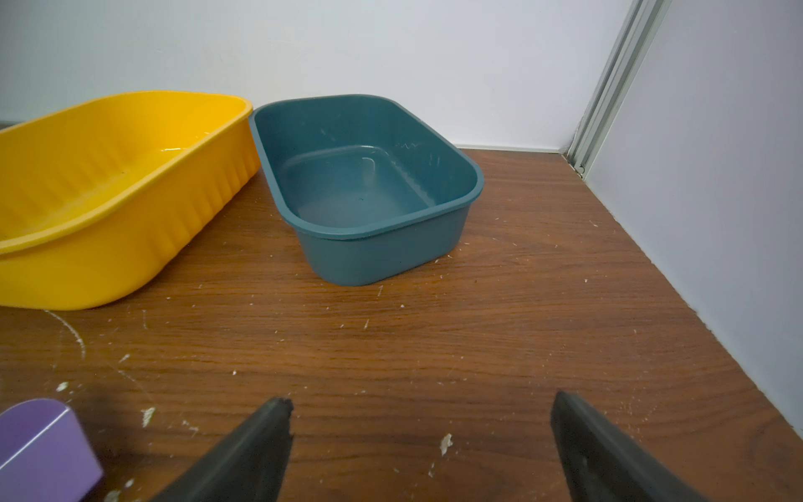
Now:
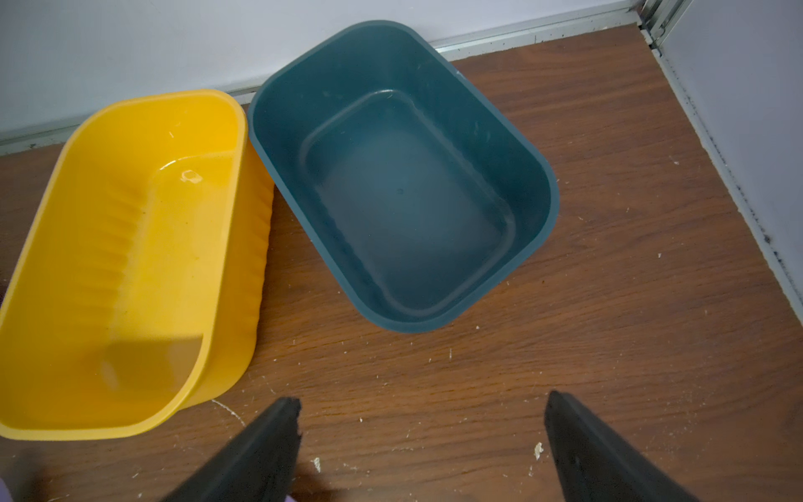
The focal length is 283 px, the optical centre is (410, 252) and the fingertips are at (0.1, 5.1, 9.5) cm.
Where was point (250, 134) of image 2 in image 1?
[250, 118]
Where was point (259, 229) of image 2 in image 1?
[222, 187]
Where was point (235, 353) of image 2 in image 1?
[123, 258]
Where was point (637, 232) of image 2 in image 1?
[565, 261]
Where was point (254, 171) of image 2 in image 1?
[239, 144]
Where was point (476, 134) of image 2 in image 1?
[431, 164]
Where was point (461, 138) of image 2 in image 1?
[421, 174]
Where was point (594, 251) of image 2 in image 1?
[525, 267]
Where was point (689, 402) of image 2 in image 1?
[630, 415]
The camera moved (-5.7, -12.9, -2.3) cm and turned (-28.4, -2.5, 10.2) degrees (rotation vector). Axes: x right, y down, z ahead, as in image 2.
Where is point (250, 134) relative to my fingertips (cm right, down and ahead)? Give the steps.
Same point in image 1: (250, 118)
Lens distortion: small
Without the rotation = (250, 118) rotated by (28.4, 2.5, -10.2) degrees = (152, -68)
Disparity in y = -68 - 134 = -202 px
Pixels from centre = -68 - 252 = -320 px
Depth = (focal length · move down - pixels from centre · move ahead) / disparity = (283 · (-12.9) - (-320) · (-2.3)) / (-202) = (-3650.7 - 736) / (-202) = -4386.7 / (-202) = 21.7 cm
Right of the camera ≈ -12.4 cm
Down from the camera ≈ -8.4 cm
Offset = (right, down, depth) - fingertips = (-12.4, -8.4, 21.7) - (0.1, 5.1, 9.5) = (-12.5, -13.5, 12.2) cm
Would the fingertips close on that exact spot? no
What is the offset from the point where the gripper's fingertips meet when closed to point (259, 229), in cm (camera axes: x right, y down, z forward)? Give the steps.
Same point in image 1: (222, 187)
Lens distortion: small
Without the rotation = (222, 187) rotated by (28.4, 2.5, -10.2) degrees = (172, 57)
Disparity in y = 57 - 229 = -172 px
Pixels from centre = 57 - 252 = -195 px
Depth = (focal length · move down - pixels from centre · move ahead) / disparity = (283 · (-12.9) - (-195) · (-2.3)) / (-172) = (-3650.7 - 448.5) / (-172) = -4099.2 / (-172) = 23.8 cm
Right of the camera ≈ -12.8 cm
Down from the camera ≈ -1.8 cm
Offset = (right, down, depth) - fingertips = (-12.8, -1.8, 23.8) - (0.1, 5.1, 9.5) = (-12.9, -6.9, 14.3) cm
Would the fingertips close on that exact spot? no
